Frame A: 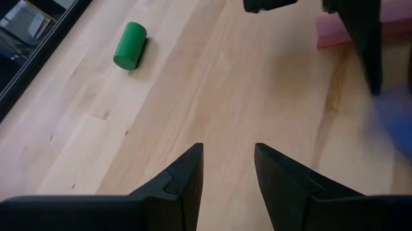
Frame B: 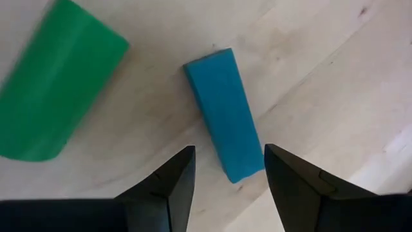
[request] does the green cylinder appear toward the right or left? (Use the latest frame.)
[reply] left
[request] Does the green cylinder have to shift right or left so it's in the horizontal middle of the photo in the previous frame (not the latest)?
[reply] right
